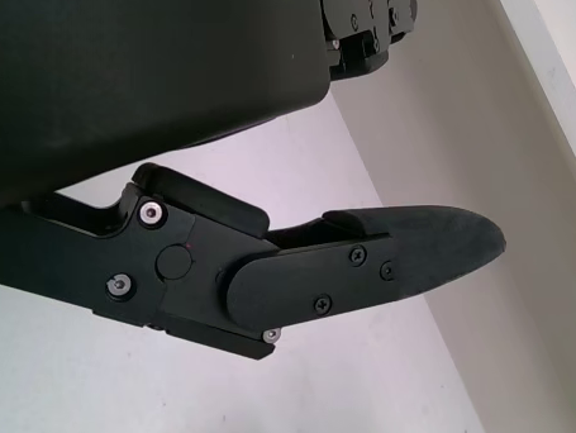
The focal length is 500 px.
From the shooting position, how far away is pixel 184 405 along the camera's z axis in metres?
0.201

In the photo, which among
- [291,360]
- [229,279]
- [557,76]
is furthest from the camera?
[557,76]

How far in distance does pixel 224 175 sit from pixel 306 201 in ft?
0.267

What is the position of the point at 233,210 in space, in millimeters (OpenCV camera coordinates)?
(-9, -1, 84)

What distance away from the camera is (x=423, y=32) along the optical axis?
0.420m

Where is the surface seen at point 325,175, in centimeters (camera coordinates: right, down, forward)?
(2.9, -3.2, 38.4)

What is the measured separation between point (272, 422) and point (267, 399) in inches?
0.41

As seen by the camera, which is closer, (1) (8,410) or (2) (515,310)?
(1) (8,410)

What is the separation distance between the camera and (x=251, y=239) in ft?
0.276

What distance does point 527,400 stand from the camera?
0.457m

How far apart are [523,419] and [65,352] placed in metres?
0.437

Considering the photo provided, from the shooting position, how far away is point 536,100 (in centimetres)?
40.0

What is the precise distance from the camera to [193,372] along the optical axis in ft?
0.691

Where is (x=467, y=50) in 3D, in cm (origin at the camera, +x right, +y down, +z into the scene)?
(15.0, -13.9, 41.2)

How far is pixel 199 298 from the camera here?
0.082 metres

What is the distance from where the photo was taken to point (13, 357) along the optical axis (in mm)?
156

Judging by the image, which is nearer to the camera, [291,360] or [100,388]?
[100,388]

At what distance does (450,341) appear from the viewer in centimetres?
44.2

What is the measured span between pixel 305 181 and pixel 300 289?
272mm

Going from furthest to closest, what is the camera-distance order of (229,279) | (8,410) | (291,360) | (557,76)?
(557,76)
(291,360)
(8,410)
(229,279)

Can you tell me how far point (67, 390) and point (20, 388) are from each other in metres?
0.015

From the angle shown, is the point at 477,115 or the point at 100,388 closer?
the point at 100,388
